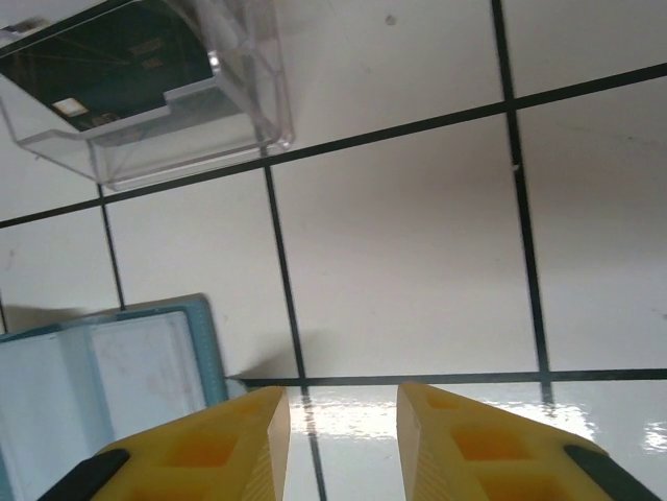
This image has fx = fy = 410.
1. Which is the more faraway one, point (612, 49) or point (366, 376)? Reply in plain English.
That's point (366, 376).
2. Guess how far point (412, 158) is from the lens. Give it in cm. Reply in plain English.
15.9 centimeters.
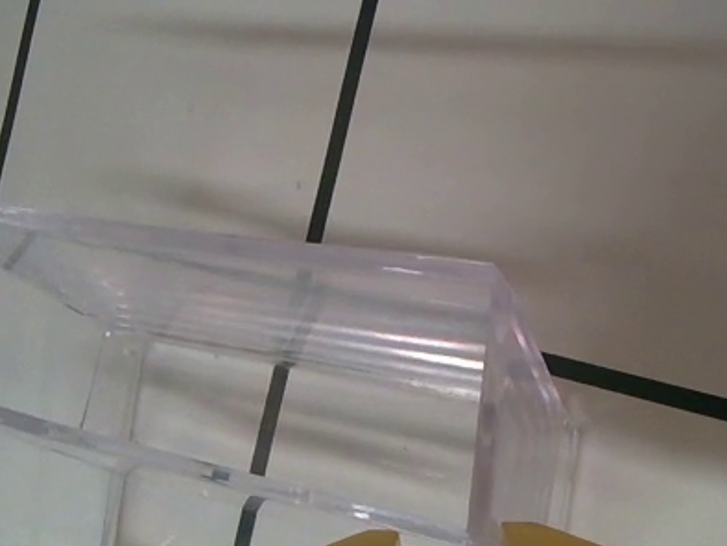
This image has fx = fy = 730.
3. Which is the more faraway one, point (406, 10) or point (726, 500)? Reply in plain English.
That's point (406, 10).
4. Guess how far point (179, 482) is from the lens. Give it in cm. Reply in plain English.
17.2 centimeters.
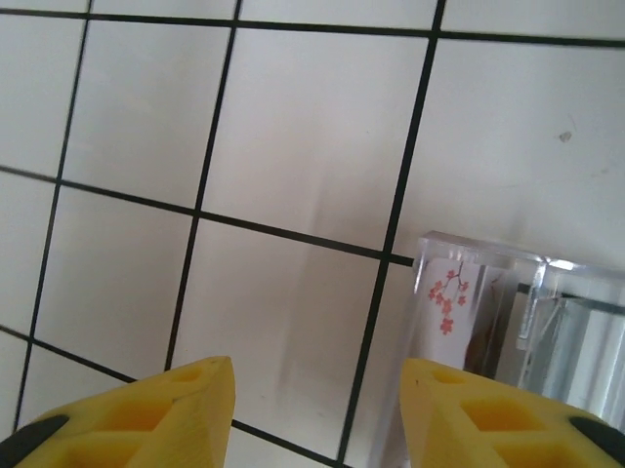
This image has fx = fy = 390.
5. Which is the more faraway one, point (126, 144) or point (360, 102)? Reply in plain English.
That's point (126, 144).
6. Guess how far point (157, 223) is from the lens. Give it in cm. Reply in plain English.
21.0 centimeters.
